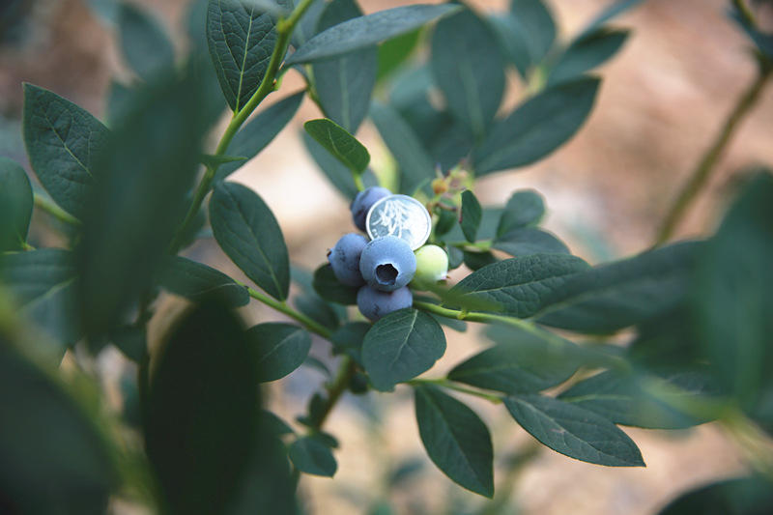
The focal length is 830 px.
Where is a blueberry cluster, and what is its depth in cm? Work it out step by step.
Pixel: (383, 263)
Edge pixels: (351, 206), (413, 300)
Size in pixels = √((413 − 351)² + (300 − 206)²) = 113 px
Actual size ≈ 3.6 cm
Depth = focal length × actual size ÷ size in pixels = 830 × 3.6 ÷ 113 = 26.4 cm
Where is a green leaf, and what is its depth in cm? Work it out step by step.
Pixel: (203, 411)
Edge pixels: (195, 511), (211, 304)
Size in pixels = √((211 − 195)² + (511 − 304)²) = 208 px
Actual size ≈ 4.7 cm
Depth = focal length × actual size ÷ size in pixels = 830 × 4.7 ÷ 208 = 18.8 cm
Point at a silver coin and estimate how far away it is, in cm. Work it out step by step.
Pixel: (399, 219)
Edge pixels: (368, 214), (431, 226)
Size in pixels = √((431 − 368)² + (226 − 214)²) = 64 px
Actual size ≈ 2.1 cm
Depth = focal length × actual size ÷ size in pixels = 830 × 2.1 ÷ 64 = 27.2 cm
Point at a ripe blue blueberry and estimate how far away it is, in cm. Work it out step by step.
Pixel: (387, 263)
Edge pixels: (360, 271), (414, 255)
Size in pixels = √((414 − 360)² + (271 − 255)²) = 56 px
Actual size ≈ 1.7 cm
Depth = focal length × actual size ÷ size in pixels = 830 × 1.7 ÷ 56 = 25.2 cm
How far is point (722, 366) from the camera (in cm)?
18.5
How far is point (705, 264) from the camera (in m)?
0.183
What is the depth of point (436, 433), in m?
0.280
